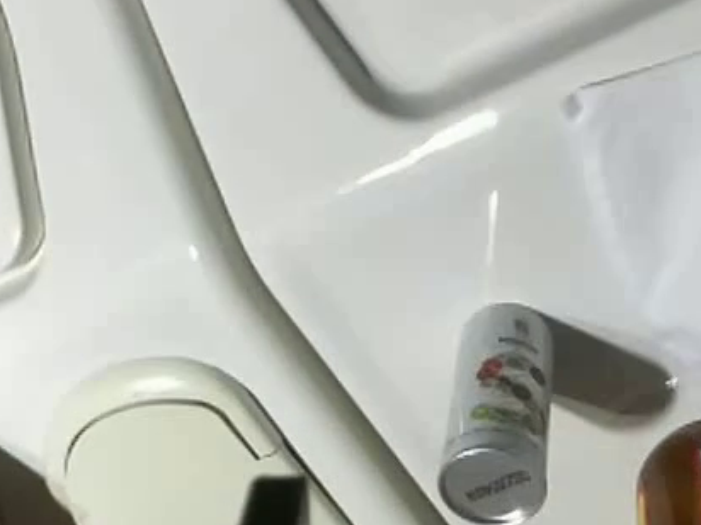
the spot at (63, 0) range from camera = 0.54 m
camera range to the spot at (526, 16) = 0.49 m
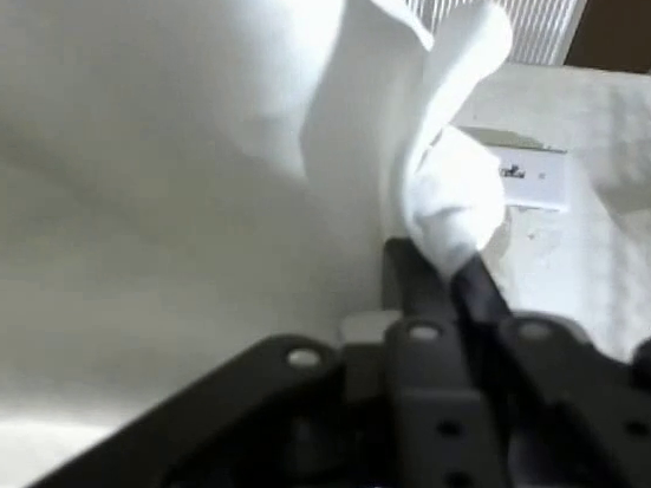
the spot at (204, 389) range from camera = 0.11 m
camera range to the spot at (292, 256) = 0.17 m
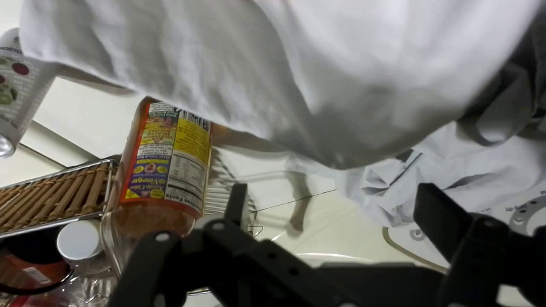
the spot at (142, 118) range from camera = 0.26 m
camera range to the spot at (410, 106) = 0.22 m
